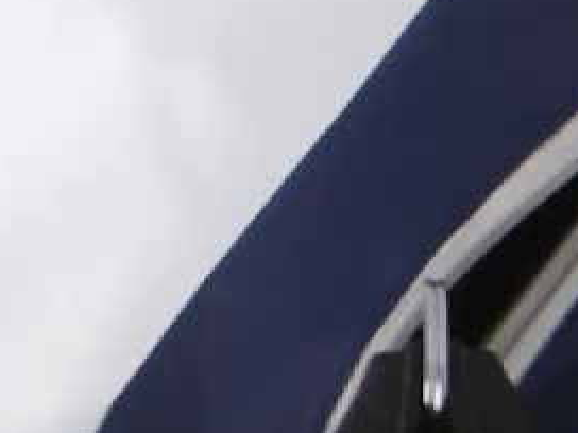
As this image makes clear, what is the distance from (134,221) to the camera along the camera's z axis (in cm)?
46.5

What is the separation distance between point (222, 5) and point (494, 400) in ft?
1.32

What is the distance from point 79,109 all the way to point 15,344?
0.11m

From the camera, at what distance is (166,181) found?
0.47 metres

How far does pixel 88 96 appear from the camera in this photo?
49.6 centimetres

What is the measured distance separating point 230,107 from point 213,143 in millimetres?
18

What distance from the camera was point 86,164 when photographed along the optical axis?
19.07 inches

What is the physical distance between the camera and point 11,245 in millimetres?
487

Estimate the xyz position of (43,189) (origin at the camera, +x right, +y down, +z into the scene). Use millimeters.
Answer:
(-108, -12, 489)

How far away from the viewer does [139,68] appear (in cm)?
48.9

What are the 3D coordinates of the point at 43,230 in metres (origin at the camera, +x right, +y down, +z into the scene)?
(-0.107, 0.006, 0.483)

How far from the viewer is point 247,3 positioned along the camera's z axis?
1.569 ft

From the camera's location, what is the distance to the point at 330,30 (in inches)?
18.05

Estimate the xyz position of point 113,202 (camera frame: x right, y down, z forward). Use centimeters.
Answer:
(-7.5, -0.6, 47.2)

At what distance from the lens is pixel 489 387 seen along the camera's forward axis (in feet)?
0.34

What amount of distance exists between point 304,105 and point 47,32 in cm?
14.3
